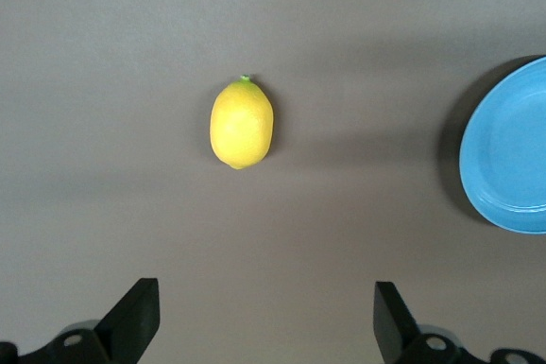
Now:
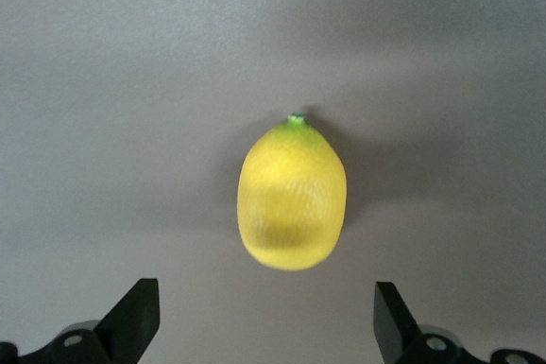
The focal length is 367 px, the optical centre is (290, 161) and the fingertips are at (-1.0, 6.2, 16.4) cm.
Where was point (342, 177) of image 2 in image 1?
[270, 109]
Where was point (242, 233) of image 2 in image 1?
[213, 144]
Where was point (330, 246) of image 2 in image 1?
[264, 148]
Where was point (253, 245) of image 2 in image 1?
[219, 152]
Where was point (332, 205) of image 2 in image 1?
[264, 123]
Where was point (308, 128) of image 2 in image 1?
[251, 83]
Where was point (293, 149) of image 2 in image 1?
[242, 91]
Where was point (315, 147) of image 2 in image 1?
[255, 91]
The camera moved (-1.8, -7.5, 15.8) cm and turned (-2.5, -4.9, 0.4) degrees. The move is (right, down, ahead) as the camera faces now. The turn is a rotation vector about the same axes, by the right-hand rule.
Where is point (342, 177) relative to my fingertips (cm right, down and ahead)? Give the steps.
Match in image 1: (270, 109)
Lens distortion: small
Corrected for the turn = (270, 109) rotated by (2.5, 4.9, -0.4) degrees = (301, 93)
Disparity in y = 93 - 177 = -84 px
Pixels from centre = 93 - 161 = -68 px
Depth = (focal length * move down - pixels from centre * move ahead) / disparity = (367 * (-7.5) - (-68) * 15.8) / (-84) = (-2752.5 - (-1074.4)) / (-84) = -1678.1 / (-84) = 20.0 cm
Right of the camera = (x - centre x) * depth / focal length = (342 - 290) * 20.0 / 367 = 2.8 cm
Down from the camera = (y - centre y) * depth / focal length = (177 - 161) * 20.0 / 367 = 0.9 cm
Offset = (right, down, depth) - fingertips = (2.8, 0.9, 20.0) - (-1.0, 6.2, 16.4) = (3.8, -5.3, 3.6) cm
Between the fingers? no
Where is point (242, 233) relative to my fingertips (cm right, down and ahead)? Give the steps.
Match in image 1: (213, 144)
Lens distortion: small
Corrected for the turn = (213, 144) rotated by (2.5, 4.9, -0.4) degrees = (245, 129)
Disparity in y = 129 - 233 = -104 px
Pixels from centre = 129 - 161 = -32 px
Depth = (focal length * move down - pixels from centre * move ahead) / disparity = (367 * (-7.5) - (-32) * 15.8) / (-104) = (-2752.5 - (-505.6)) / (-104) = -2246.9 / (-104) = 21.6 cm
Right of the camera = (x - centre x) * depth / focal length = (242 - 290) * 21.6 / 367 = -2.8 cm
Down from the camera = (y - centre y) * depth / focal length = (233 - 161) * 21.6 / 367 = 4.2 cm
Offset = (right, down, depth) - fingertips = (-2.8, 4.2, 21.6) - (-1.0, 6.2, 16.4) = (-1.8, -2.0, 5.2) cm
Between the fingers? no
